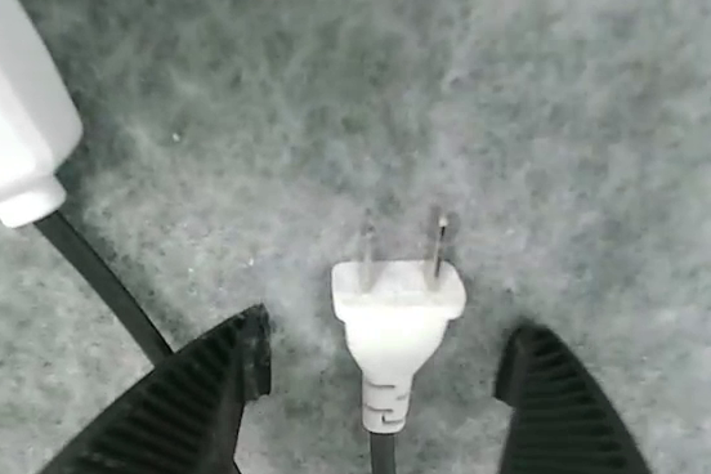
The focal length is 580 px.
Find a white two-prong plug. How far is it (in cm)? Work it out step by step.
Location: (396, 308)
Endpoints: (348, 344), (460, 315)
Apparent size = √((460 - 348)² + (344 - 315)²) = 116 px
Actual size ≈ 2.4 cm
Distance from the camera = focal length · actual size / apparent size = 580 · 2.4 / 116 = 12.0 cm
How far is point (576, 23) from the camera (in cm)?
10.6
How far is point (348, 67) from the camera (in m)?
0.108
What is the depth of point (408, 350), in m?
0.126
